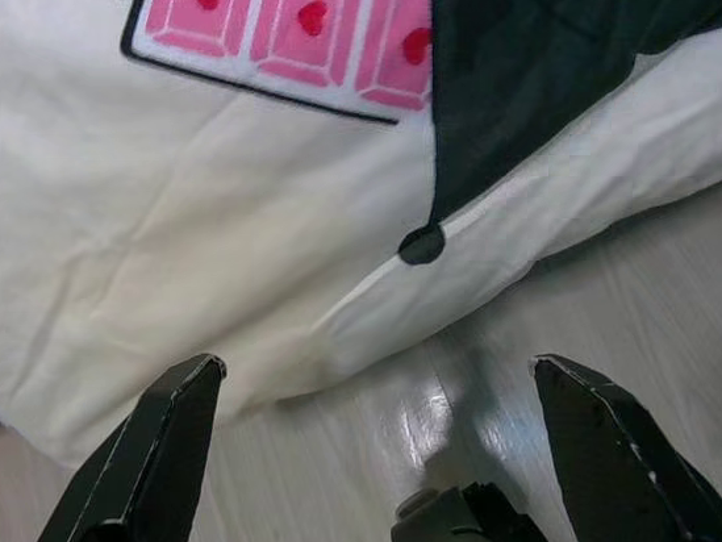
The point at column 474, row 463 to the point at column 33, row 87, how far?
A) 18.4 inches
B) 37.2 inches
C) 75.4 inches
A)
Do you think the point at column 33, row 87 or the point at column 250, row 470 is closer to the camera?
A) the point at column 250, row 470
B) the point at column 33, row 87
B)
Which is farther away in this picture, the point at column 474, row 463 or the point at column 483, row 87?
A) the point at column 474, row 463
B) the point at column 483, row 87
A)
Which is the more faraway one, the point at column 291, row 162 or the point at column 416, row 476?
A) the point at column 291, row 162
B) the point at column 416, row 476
B)
